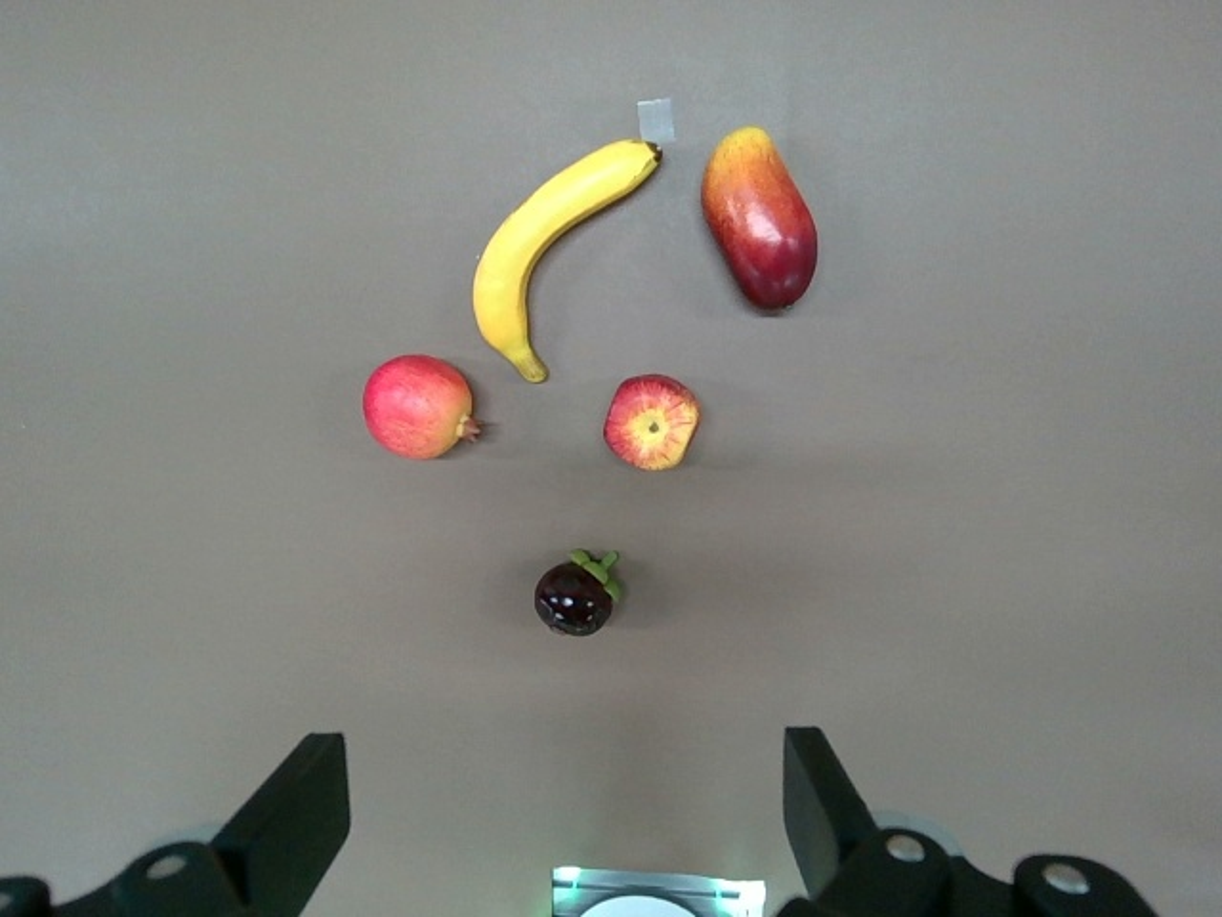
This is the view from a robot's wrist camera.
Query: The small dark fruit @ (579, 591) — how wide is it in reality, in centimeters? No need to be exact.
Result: 7 cm
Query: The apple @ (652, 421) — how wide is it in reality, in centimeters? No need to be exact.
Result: 6 cm
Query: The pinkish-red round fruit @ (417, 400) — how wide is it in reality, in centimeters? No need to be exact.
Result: 8 cm
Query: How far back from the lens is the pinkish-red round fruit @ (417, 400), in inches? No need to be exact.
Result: 20 in
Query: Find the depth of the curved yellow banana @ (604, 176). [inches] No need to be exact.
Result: 20 in
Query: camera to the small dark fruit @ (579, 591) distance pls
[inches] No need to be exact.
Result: 22 in
